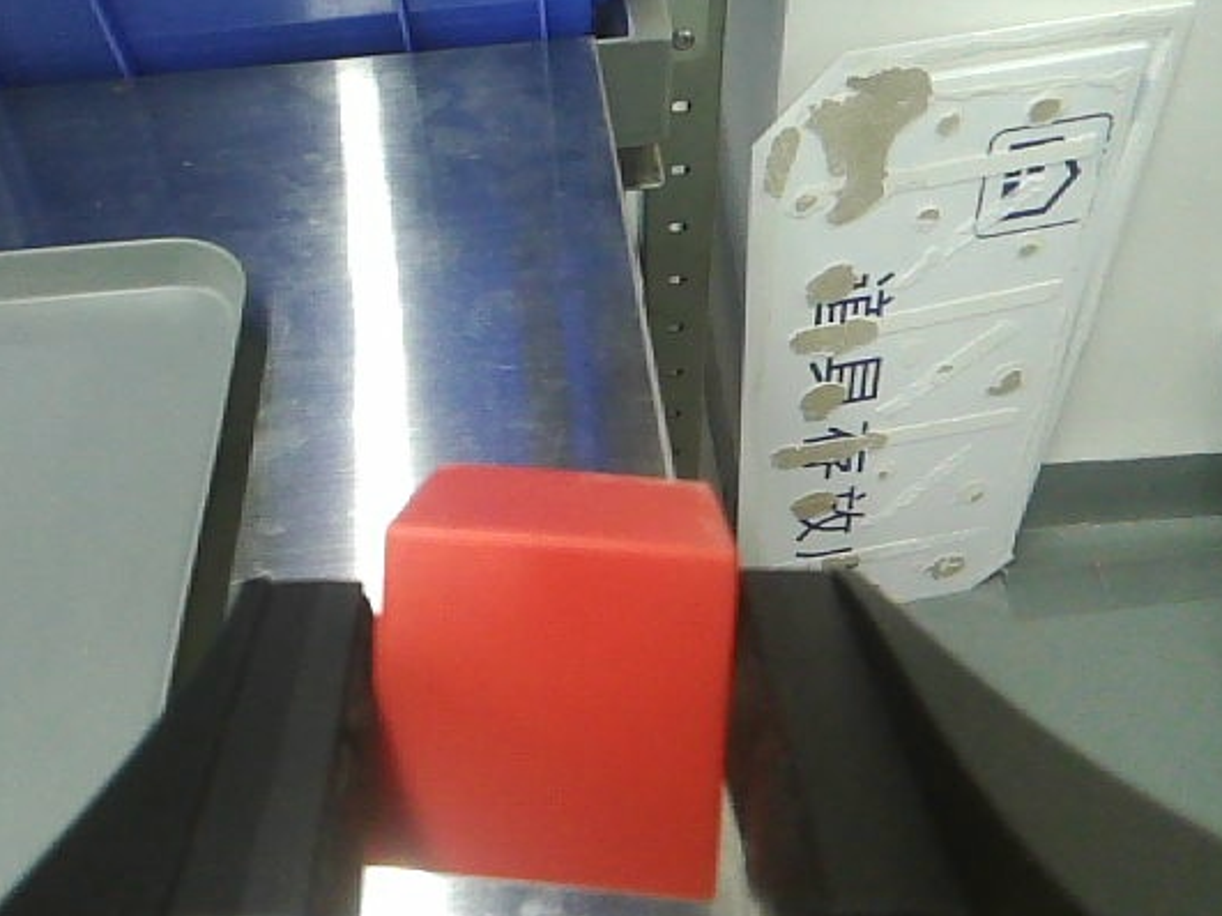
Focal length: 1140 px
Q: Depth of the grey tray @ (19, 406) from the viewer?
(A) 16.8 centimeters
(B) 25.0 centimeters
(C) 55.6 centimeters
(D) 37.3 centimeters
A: D
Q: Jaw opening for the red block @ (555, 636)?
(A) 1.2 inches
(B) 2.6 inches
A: A
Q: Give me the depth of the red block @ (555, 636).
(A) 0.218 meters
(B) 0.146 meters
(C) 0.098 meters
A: C
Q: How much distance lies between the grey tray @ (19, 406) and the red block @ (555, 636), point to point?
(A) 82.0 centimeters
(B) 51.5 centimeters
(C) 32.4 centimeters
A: C
